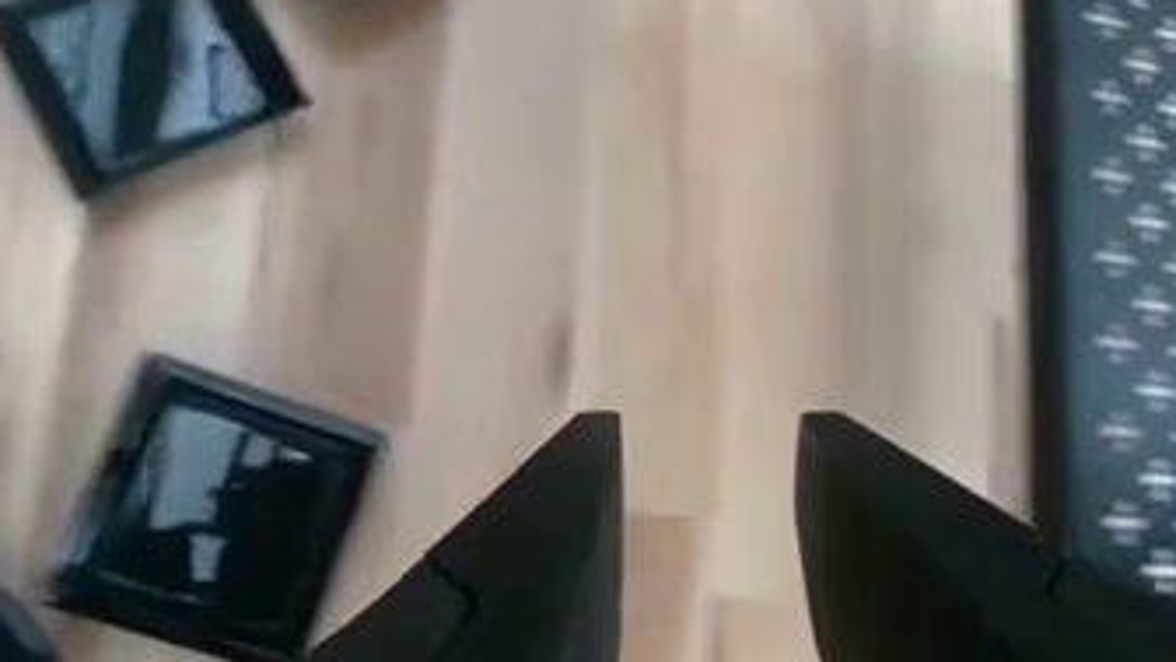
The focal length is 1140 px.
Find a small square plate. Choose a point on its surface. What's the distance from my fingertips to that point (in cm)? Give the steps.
Where the fingertips would meet: at (726, 457), depth ≈ 10.9 cm
Small square plate: at (225, 492), depth ≈ 27.5 cm
Forward = object depth - fingertip depth = 27.5 - 10.9 = 16.6 cm
Right of the fingertips ≈ -10.5 cm
Down from the fingertips ≈ 3.7 cm
Straight-line distance = √(forward² + right² + down²) = √(16.6² + (-10.5)² + 3.7²) = 20.0 cm
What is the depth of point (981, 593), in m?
0.069
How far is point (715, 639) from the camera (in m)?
0.314
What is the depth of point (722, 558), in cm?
31.9
